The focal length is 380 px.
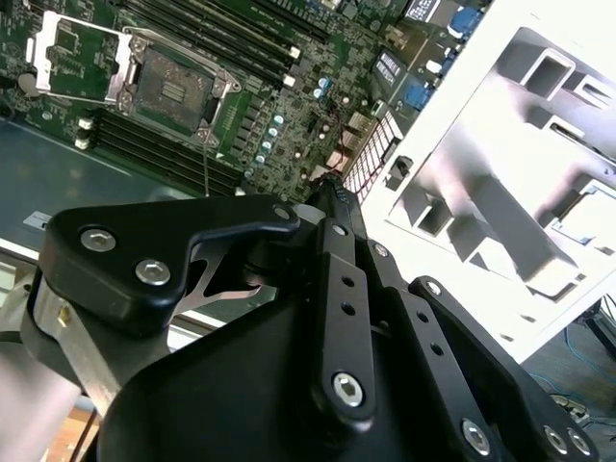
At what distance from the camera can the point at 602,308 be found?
1.291 meters

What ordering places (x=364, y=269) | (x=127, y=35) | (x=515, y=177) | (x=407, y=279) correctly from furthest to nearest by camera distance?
1. (x=407, y=279)
2. (x=515, y=177)
3. (x=127, y=35)
4. (x=364, y=269)

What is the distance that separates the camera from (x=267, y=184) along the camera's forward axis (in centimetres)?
37.3

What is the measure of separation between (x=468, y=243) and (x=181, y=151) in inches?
11.73

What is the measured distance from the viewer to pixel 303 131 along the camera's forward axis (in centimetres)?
34.4

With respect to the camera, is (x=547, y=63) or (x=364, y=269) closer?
(x=364, y=269)

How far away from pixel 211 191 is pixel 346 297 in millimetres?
310

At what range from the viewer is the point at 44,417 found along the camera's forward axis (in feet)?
1.243

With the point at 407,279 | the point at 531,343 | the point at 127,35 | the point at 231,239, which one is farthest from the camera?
the point at 531,343

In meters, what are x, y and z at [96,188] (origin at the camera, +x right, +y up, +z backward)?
(-0.183, 0.035, -0.330)

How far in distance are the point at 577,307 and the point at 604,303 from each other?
1097 millimetres

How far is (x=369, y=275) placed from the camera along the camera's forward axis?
11.8 centimetres

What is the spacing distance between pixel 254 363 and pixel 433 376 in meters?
0.036

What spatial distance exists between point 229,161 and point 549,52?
10.87 inches

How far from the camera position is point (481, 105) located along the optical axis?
0.340m

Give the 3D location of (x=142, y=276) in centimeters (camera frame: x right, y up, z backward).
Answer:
(-3.2, -1.0, -7.4)

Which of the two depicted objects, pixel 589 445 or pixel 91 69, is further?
pixel 91 69

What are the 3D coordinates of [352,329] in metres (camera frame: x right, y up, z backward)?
(0.010, -0.021, -0.081)

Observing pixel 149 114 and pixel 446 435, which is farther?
pixel 149 114

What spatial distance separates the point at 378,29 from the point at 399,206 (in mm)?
172

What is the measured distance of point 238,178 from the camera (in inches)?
14.50

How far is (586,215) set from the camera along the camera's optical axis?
376 mm

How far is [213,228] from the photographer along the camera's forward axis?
0.096 metres
